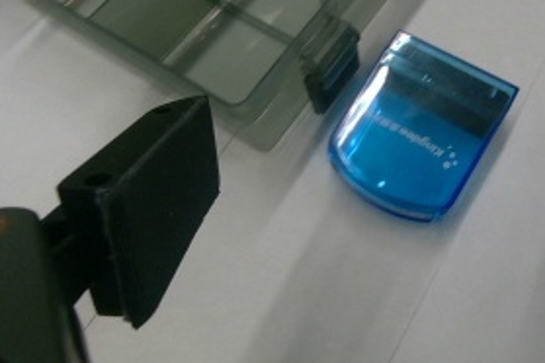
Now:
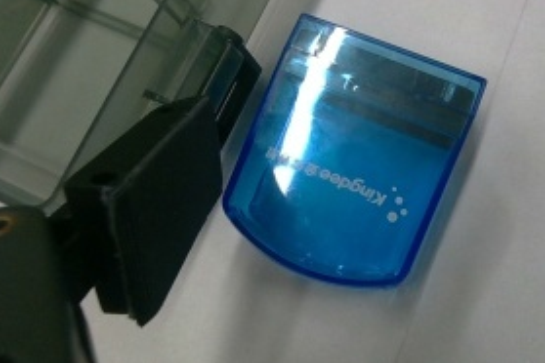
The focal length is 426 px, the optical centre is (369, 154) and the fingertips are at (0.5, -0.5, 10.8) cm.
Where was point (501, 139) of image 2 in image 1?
[523, 140]
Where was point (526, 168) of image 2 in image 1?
[539, 162]
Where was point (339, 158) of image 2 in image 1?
[415, 122]
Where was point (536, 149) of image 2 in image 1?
out of view
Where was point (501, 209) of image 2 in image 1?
[518, 187]
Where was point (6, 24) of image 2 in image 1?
[180, 15]
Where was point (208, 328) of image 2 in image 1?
[292, 239]
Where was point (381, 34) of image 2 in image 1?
[450, 51]
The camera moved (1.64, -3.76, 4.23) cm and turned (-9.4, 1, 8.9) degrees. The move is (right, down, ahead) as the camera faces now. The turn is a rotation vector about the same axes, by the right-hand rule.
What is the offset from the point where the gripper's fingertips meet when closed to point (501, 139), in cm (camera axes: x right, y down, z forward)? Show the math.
In image 1: (523, 140)
Lens distortion: small
Without the rotation = (523, 140) rotated by (9.4, -1, -8.9) degrees = (509, 46)
Shift in y = 46 - 139 = -93 px
Pixels from centre = 46 - 154 = -108 px
Depth = (focal length · move down - pixels from centre · move ahead) / shift = (426 · (-3.76) - (-108) · 4.23) / (-93) = (-1601.76 - (-456.84)) / (-93) = -1144.92 / (-93) = 12.3 cm
Right of the camera = (x - centre x) · depth / focal length = (501 - 369) · 12.3 / 426 = 3.8 cm
Down from the camera = (y - centre y) · depth / focal length = (139 - 154) · 12.3 / 426 = -0.4 cm
From the fingertips = (right, down, depth) - fingertips = (3.8, -0.4, 12.3) - (0.5, -0.5, 10.8) = (3.3, 0.1, 1.5) cm
Between the fingers? maybe
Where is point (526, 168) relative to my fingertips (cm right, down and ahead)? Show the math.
In image 1: (539, 162)
Lens distortion: small
Without the rotation = (539, 162) rotated by (9.4, -1, -8.9) degrees = (527, 66)
Shift in y = 66 - 168 = -102 px
Pixels from centre = 66 - 154 = -88 px
Depth = (focal length · move down - pixels from centre · move ahead) / shift = (426 · (-3.76) - (-88) · 4.23) / (-102) = (-1601.76 - (-372.24)) / (-102) = -1229.52 / (-102) = 12.1 cm
Right of the camera = (x - centre x) · depth / focal length = (526 - 369) · 12.1 / 426 = 4.5 cm
Down from the camera = (y - centre y) · depth / focal length = (168 - 154) · 12.1 / 426 = 0.4 cm
From the fingertips = (right, down, depth) - fingertips = (4.5, 0.4, 12.1) - (0.5, -0.5, 10.8) = (4.0, 0.9, 1.3) cm
Between the fingers? maybe
